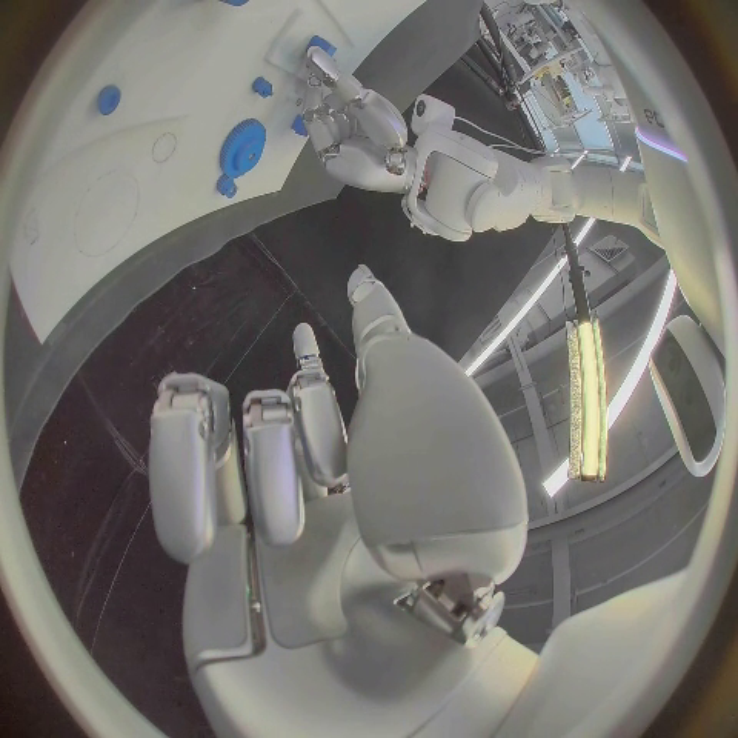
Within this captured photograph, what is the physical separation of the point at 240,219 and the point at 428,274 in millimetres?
1005

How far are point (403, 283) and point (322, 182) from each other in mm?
691

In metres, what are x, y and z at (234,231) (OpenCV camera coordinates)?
(-0.228, -0.195, 0.297)

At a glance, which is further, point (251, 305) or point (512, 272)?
point (512, 272)

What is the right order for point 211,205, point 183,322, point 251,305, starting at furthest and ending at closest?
point 251,305 > point 183,322 > point 211,205

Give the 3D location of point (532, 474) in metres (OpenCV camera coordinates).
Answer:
(2.046, 1.022, 1.880)

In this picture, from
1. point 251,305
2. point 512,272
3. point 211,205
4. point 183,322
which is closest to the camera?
point 211,205

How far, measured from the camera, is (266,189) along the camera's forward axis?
28.9cm

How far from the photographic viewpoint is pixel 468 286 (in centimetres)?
116.0

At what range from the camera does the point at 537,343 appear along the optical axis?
246.2 cm

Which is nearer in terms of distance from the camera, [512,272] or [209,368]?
[209,368]

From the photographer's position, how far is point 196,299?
55.7 cm

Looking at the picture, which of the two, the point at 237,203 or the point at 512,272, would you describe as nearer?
the point at 237,203

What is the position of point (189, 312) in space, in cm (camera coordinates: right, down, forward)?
(-58.9, -15.2, 55.2)

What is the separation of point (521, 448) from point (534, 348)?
1177 millimetres

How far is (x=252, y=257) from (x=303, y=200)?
365mm

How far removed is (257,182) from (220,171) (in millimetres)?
96

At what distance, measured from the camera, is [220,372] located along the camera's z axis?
2.254 ft

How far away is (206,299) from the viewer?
59.2 cm

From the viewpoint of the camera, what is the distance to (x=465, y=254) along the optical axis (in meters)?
1.060

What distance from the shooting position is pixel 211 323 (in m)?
0.633

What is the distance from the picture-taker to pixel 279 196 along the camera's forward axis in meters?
0.345

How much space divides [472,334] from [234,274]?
142.7 cm
